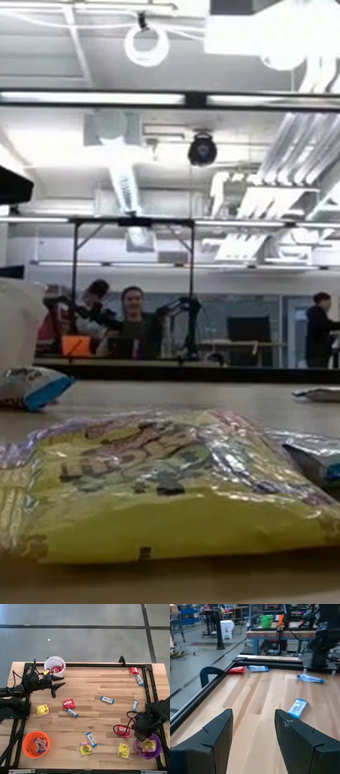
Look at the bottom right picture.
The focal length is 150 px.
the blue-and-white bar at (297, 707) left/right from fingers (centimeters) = right: 14
